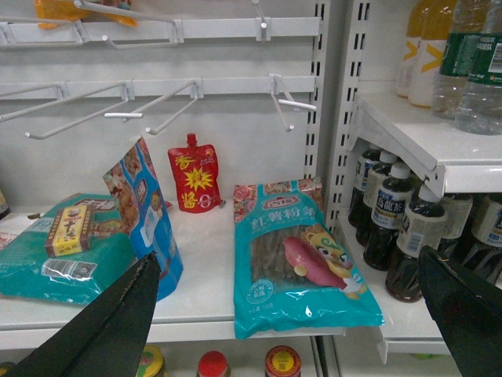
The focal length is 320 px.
Query: Please estimate how far the teal snack bag seen at column 299, row 280 lies ahead of the gripper tips along its pointing axis. I need it in centimetres. Format: JSON
Result: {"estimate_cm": 26.1}
Query: Tell me whether the shelf board seen at column 434, row 160 is left or right of the end effector. Format: JSON
Result: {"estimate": "right"}
Query: Along the gripper's pointing direction, how far is the fingertip plane from the shelf board seen at column 434, row 160? I need it in centimetres. Format: JSON
Result: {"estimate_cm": 24.0}
Query: From the wrist camera, does the teal snack bag seen at column 299, row 280 show up left or right of the gripper? Format: JSON
Result: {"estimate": "right"}
